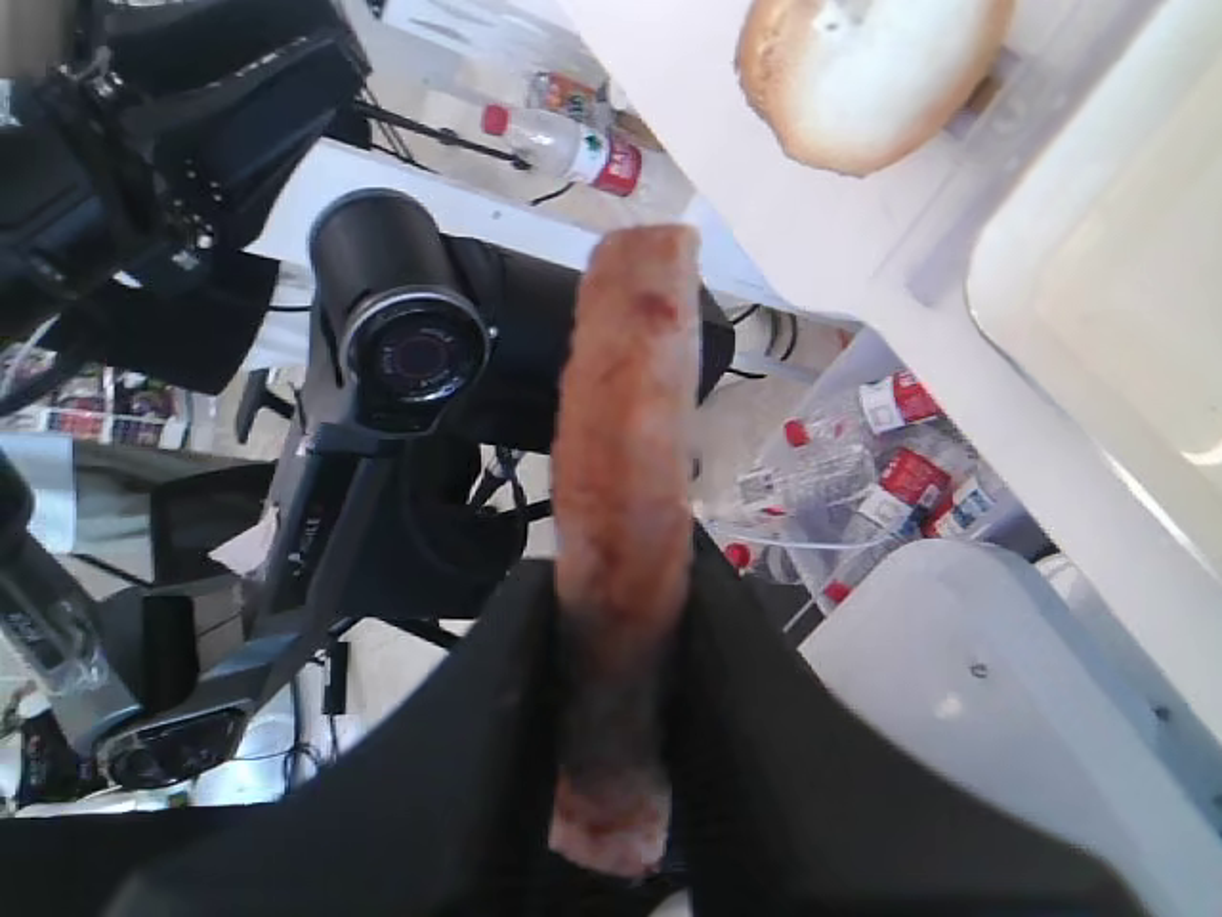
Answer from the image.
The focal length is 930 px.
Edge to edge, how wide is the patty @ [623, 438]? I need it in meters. about 0.015 m
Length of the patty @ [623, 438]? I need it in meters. about 0.080 m
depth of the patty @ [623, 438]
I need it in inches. about 4.0 in
